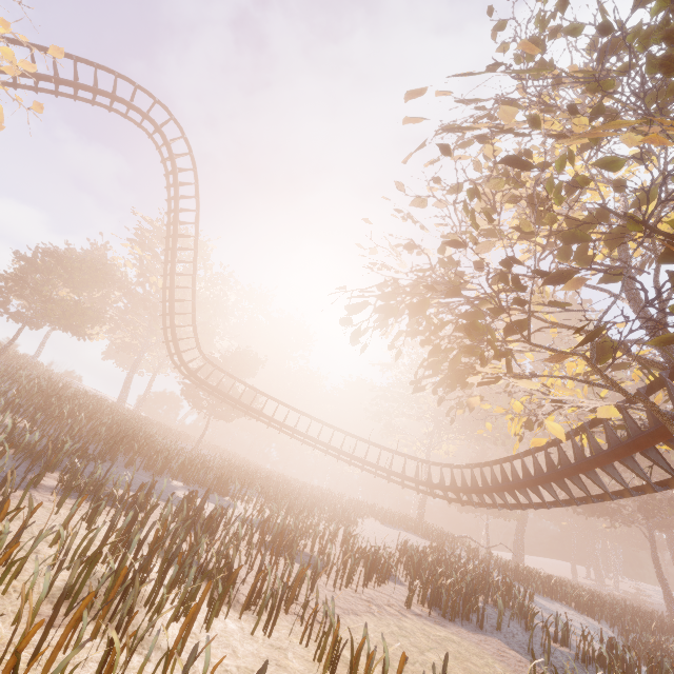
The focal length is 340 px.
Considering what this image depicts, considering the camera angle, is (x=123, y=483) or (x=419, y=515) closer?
(x=123, y=483)

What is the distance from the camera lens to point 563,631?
523 inches

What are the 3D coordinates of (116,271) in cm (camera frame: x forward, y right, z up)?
(4606, -3016, 900)

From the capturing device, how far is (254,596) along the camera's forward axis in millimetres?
8016

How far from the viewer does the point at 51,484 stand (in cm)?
991

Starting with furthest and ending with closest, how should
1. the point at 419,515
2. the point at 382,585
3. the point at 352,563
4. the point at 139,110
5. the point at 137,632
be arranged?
the point at 419,515
the point at 139,110
the point at 382,585
the point at 352,563
the point at 137,632

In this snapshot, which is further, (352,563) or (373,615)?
(352,563)

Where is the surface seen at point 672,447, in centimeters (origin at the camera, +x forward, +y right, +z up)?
(787, 783, -257)

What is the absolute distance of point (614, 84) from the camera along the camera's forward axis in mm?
6750

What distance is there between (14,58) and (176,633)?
12.8 m

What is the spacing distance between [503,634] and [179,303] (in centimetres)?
3955

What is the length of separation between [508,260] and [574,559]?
80067 mm

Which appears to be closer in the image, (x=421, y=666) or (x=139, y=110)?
(x=421, y=666)

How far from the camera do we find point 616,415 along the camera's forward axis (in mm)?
7727

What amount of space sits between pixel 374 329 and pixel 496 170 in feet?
20.7

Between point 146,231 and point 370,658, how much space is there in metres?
52.8

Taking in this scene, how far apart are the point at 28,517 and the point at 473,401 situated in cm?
1068

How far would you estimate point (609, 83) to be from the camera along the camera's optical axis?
676 centimetres

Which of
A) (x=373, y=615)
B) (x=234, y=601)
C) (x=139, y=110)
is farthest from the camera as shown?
(x=139, y=110)

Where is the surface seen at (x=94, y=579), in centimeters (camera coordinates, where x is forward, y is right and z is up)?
(636, -458, -458)

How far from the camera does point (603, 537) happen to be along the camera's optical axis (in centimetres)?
6925

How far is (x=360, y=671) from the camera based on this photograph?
261 inches

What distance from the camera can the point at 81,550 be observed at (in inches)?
256
